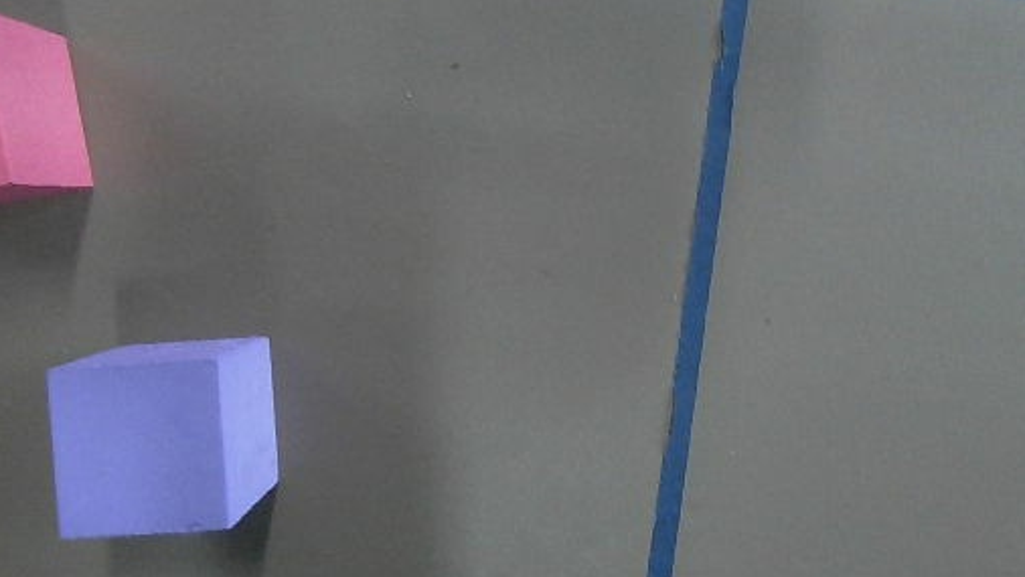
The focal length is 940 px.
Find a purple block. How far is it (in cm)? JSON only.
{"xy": [163, 424], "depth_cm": 32.2}
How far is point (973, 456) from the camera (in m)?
0.382
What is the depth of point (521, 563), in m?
0.384
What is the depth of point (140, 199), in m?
0.382
